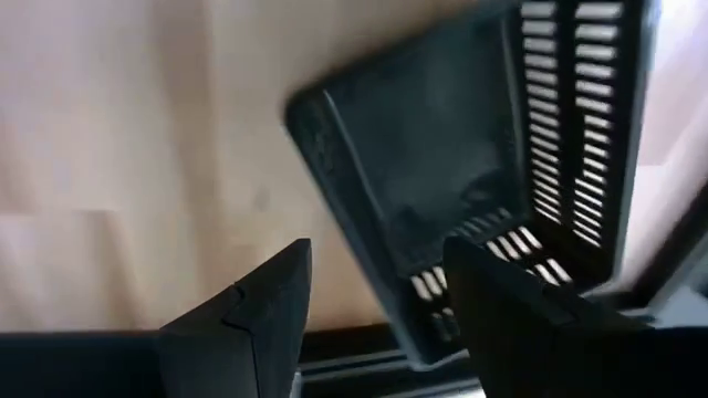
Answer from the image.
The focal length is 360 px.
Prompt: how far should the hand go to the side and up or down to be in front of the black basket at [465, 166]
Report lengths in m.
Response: In the plane at right angles to the fingers, the tool must move to align with the black basket at [465, 166] by 0.048 m to the right and 0.005 m up.

